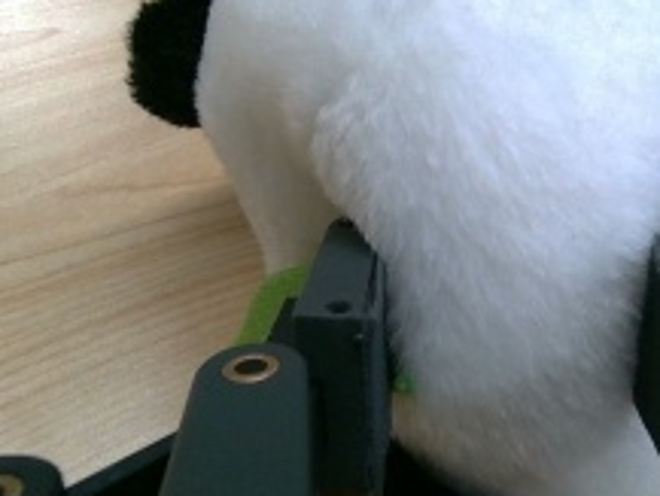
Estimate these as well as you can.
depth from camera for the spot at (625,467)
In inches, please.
4.1

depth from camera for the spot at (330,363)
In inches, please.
3.0

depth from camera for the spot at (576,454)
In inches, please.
4.0

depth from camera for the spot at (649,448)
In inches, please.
4.1

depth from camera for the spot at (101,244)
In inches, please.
6.8

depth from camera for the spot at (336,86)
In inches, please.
4.1

